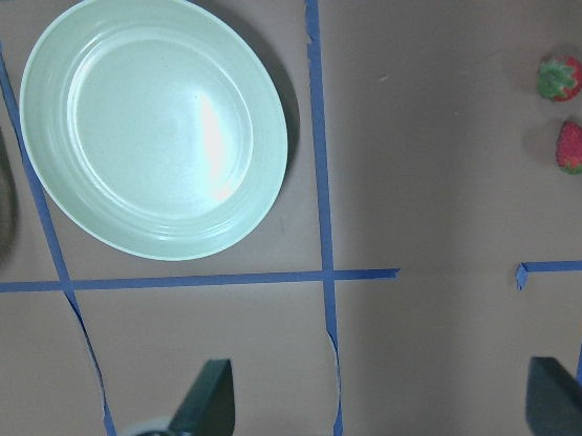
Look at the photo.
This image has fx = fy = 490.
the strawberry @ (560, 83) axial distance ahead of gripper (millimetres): 210
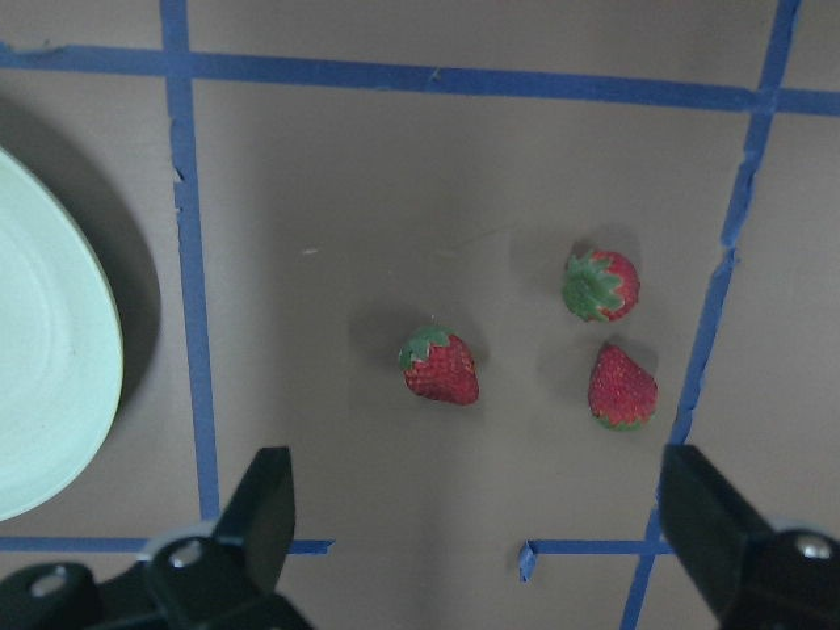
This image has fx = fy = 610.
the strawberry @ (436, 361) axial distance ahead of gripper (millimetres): 102
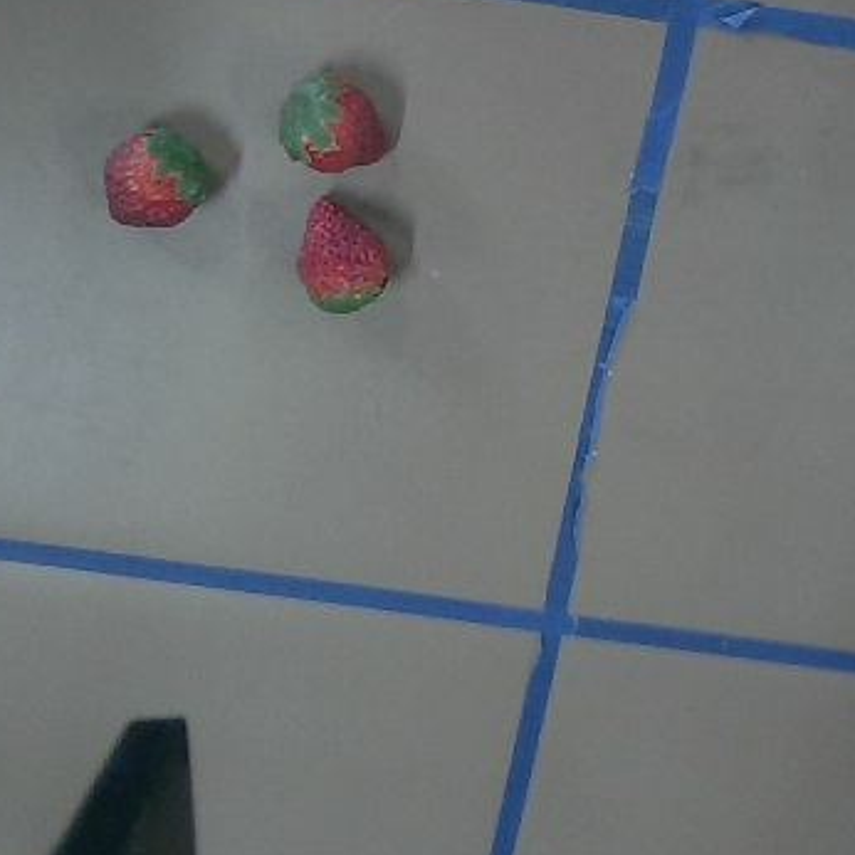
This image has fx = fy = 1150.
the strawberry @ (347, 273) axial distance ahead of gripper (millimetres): 223
